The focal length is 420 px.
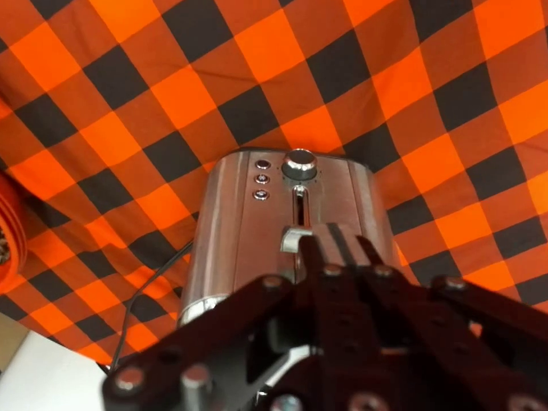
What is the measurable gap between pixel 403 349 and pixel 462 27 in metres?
0.292

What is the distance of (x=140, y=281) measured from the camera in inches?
18.24

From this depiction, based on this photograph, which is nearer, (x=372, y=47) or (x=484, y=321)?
(x=484, y=321)

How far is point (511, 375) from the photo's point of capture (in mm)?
81

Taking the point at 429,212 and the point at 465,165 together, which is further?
the point at 429,212

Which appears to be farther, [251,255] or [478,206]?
[478,206]

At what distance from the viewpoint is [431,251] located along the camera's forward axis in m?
0.432

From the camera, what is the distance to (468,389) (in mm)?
77

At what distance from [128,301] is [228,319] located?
0.427 meters

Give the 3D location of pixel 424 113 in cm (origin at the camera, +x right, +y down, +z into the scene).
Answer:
(12.4, -7.6, 35.3)

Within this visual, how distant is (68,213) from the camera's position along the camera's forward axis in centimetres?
40.6

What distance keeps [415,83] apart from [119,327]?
17.24 inches

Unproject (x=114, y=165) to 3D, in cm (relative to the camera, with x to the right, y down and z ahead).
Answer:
(-15.3, -3.8, 39.3)

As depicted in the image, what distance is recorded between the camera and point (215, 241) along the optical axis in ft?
0.950

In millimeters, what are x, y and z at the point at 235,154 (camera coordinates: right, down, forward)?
(-33, -43, 357)

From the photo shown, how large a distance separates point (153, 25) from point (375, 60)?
0.175 metres

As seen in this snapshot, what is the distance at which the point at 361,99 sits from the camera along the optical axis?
35.0cm

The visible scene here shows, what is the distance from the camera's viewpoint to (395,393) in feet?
0.250

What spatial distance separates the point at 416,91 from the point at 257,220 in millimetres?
169

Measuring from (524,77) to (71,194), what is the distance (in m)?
0.410

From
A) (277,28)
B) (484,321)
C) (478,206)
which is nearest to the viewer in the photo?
(484,321)

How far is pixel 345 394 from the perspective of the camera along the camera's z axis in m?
0.075

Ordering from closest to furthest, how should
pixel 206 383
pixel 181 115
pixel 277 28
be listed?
pixel 206 383
pixel 277 28
pixel 181 115
